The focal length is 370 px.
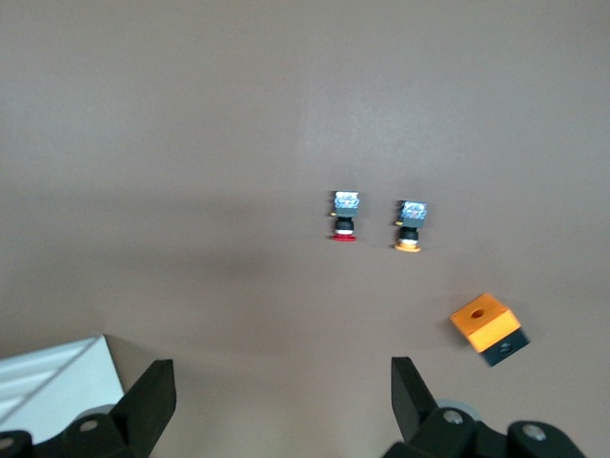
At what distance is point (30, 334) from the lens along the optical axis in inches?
24.49

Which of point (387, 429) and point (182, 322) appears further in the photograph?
point (387, 429)

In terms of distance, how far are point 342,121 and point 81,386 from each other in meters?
0.551

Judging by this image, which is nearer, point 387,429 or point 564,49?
point 564,49

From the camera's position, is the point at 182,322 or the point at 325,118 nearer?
the point at 325,118

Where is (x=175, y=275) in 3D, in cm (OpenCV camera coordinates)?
(-21.6, 7.4, 60.5)

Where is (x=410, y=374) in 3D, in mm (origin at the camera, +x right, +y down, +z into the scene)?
(36, 50, 129)

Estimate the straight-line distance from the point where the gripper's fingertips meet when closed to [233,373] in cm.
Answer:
52.5

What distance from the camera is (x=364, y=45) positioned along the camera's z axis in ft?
1.769

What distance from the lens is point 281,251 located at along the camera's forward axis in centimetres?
59.8

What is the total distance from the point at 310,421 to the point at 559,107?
2.163ft

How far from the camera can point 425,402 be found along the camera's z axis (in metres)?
0.115

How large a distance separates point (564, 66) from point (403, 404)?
621mm

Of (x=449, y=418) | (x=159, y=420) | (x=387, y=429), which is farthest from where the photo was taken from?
(x=387, y=429)

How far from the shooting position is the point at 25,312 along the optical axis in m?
0.615

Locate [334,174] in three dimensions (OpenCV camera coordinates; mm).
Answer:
(42, -88, 575)

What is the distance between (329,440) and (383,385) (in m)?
0.147

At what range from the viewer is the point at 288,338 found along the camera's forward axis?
2.056 feet

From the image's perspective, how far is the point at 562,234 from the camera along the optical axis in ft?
1.941

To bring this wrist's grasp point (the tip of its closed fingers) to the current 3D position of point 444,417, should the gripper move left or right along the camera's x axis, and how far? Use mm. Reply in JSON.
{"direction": "right", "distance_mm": 50}

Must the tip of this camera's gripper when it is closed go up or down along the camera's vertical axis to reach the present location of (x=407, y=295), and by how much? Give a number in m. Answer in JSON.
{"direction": "down", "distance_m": 0.048}

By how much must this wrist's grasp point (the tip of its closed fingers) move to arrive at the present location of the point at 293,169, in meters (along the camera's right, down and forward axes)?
(-0.011, -0.155, 0.410)

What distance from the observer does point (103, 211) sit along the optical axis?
1.920 ft

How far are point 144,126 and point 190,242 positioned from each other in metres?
0.192

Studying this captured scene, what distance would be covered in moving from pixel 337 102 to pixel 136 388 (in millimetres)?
507

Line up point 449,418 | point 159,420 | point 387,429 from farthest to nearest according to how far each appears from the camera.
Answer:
point 387,429, point 159,420, point 449,418

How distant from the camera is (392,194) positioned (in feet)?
1.907
